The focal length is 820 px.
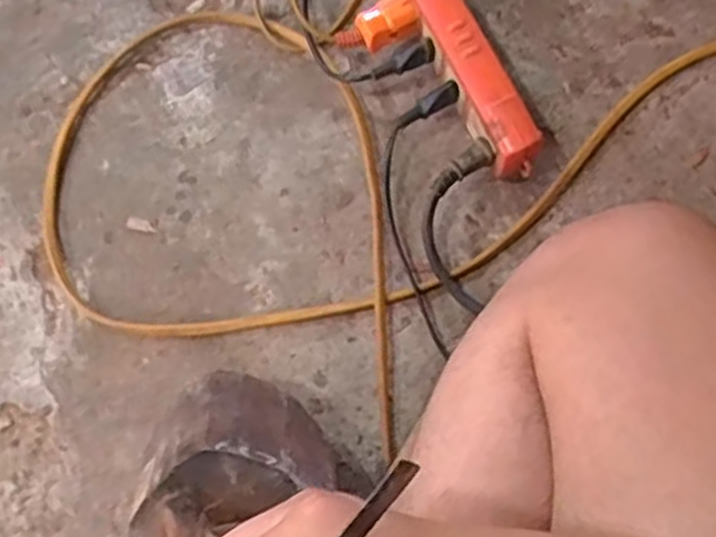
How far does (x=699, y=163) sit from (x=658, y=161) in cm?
3.2

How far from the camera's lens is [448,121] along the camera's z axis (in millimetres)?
656

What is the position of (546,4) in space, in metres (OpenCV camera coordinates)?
(0.151, -0.212, 0.657)

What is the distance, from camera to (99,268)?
2.170 feet

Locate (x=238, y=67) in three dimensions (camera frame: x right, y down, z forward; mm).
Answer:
(-98, -165, 678)

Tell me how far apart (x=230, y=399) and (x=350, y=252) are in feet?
0.551

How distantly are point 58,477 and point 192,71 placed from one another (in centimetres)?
33.8

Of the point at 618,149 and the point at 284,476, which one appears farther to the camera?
the point at 618,149

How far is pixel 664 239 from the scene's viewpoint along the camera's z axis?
442 millimetres

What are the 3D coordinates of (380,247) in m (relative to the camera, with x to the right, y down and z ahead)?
(0.018, -0.017, 0.638)

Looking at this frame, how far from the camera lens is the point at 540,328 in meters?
0.448

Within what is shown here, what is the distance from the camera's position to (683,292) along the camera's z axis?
424mm

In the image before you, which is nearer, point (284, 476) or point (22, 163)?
point (284, 476)

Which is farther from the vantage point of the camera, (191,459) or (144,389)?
(144,389)

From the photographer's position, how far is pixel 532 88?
2.129 feet

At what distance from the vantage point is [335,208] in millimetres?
655

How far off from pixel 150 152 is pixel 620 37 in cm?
38.7

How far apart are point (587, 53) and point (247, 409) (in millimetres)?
383

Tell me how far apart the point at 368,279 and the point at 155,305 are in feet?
0.557

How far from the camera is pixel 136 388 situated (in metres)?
0.646

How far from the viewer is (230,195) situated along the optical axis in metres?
0.662
